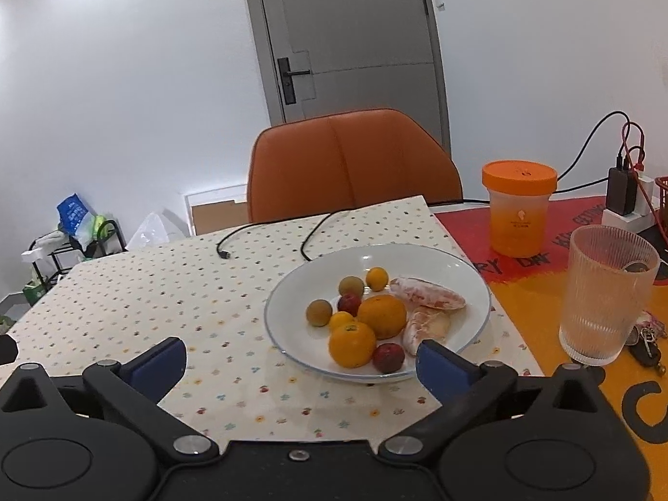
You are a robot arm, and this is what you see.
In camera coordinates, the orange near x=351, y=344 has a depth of 28 centimetres.
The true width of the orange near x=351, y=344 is 4 centimetres.
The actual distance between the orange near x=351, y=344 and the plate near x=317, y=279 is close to 13 centimetres.
